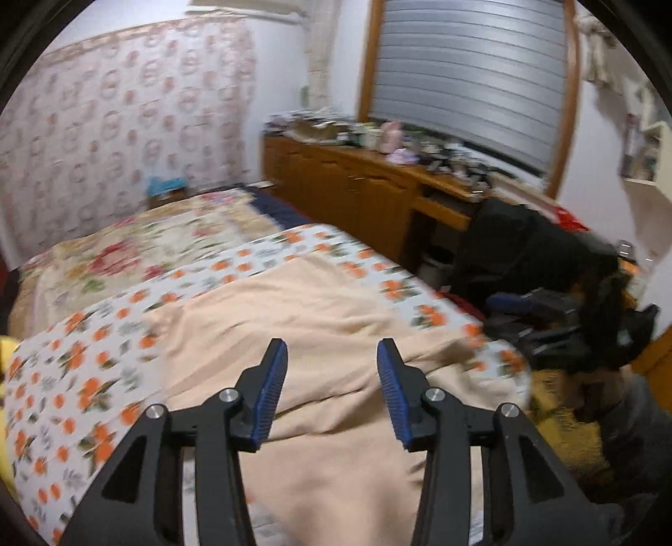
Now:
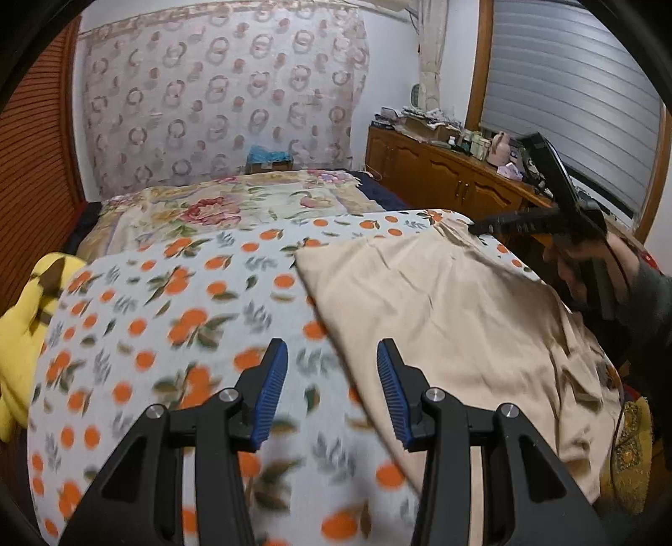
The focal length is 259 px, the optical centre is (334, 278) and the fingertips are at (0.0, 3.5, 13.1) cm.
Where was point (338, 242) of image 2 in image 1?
[190, 292]
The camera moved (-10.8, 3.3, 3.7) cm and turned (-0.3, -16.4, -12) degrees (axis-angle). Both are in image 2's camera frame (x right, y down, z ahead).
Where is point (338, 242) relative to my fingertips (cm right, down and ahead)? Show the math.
In image 1: (190, 292)
Lens distortion: too large to triangulate
Depth ≈ 32.5 cm
Right of the camera = (x - centre x) × depth / focal length = (338 - 334) × 32.5 / 259 = 0.5 cm
Down from the camera = (y - centre y) × depth / focal length = (242 - 278) × 32.5 / 259 = -4.5 cm
From the fingertips = (right, down, depth) - fingertips = (0.5, -4.5, 32.5) - (0.0, 3.5, 13.1) = (0.5, -8.0, 19.4) cm
Between the fingers? no
